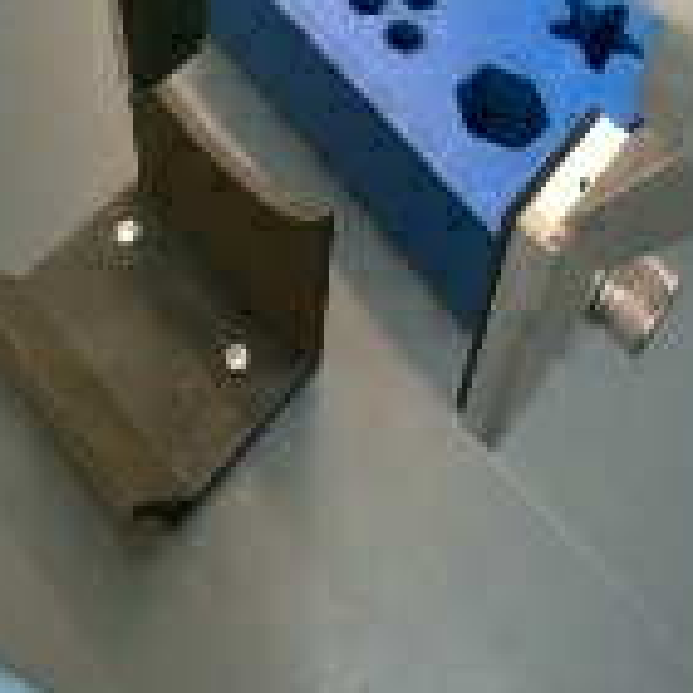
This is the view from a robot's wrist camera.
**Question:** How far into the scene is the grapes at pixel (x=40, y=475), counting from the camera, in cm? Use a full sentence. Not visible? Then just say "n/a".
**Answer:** n/a

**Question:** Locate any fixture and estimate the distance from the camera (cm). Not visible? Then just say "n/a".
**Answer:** (x=425, y=17), 38.0 cm

